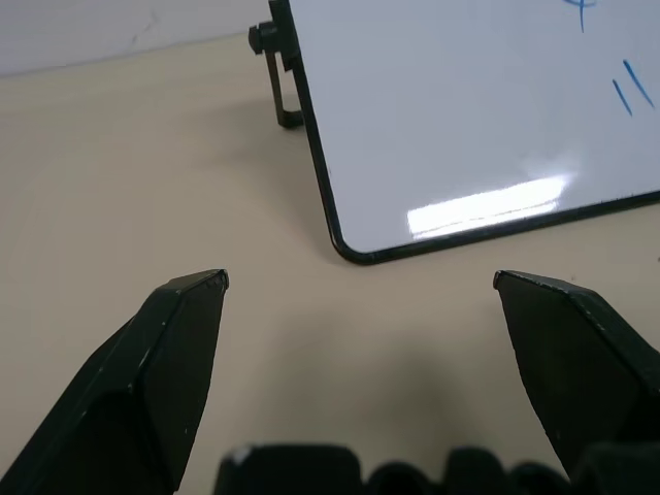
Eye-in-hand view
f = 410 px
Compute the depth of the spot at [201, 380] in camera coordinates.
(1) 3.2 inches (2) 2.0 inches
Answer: 1
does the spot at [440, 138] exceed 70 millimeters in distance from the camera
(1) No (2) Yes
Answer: 2
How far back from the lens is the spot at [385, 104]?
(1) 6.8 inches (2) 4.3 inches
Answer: 1
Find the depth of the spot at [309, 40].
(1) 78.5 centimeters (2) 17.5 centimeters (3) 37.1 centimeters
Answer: 2
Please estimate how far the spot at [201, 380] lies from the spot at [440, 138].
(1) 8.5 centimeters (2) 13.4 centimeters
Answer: 2
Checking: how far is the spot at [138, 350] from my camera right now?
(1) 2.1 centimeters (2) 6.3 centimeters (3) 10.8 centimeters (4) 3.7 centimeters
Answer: 2
